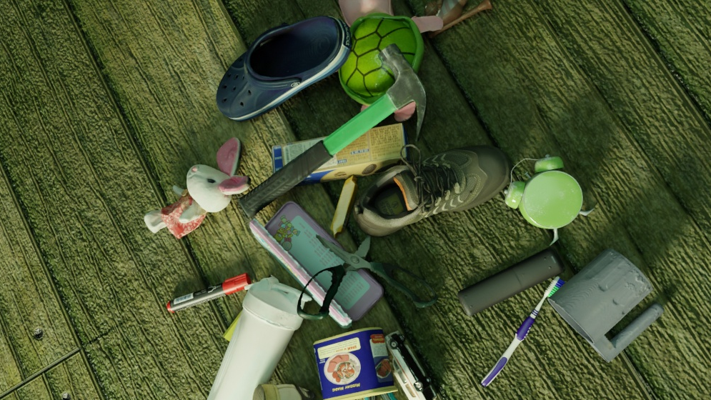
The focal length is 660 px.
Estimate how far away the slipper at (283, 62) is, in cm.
99.3
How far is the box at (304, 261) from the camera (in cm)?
97.7
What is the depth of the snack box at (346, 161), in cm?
99.9
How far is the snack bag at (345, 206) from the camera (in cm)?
100.5
